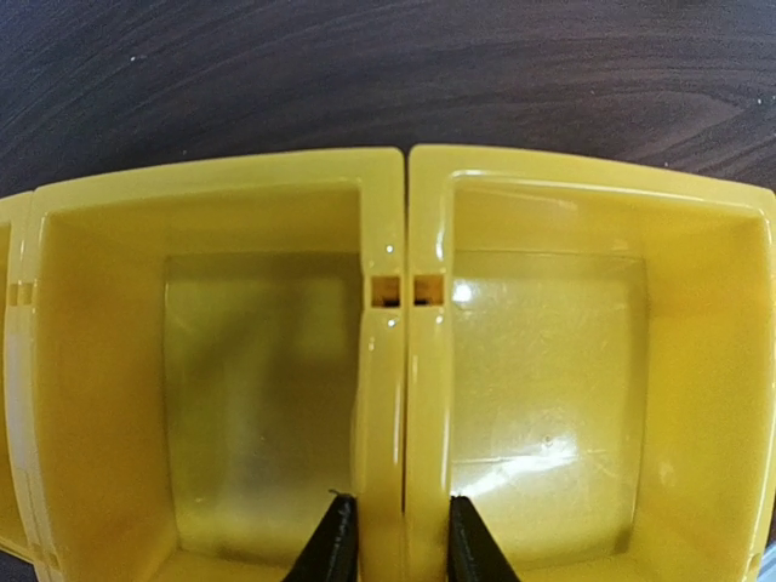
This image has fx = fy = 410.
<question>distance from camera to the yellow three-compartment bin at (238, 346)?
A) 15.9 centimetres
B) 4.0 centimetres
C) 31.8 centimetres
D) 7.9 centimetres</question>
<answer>A) 15.9 centimetres</answer>
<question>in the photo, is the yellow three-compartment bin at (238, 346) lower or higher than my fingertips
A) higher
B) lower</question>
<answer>A) higher</answer>
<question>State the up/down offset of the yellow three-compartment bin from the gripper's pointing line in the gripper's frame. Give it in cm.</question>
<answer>0.5 centimetres up</answer>
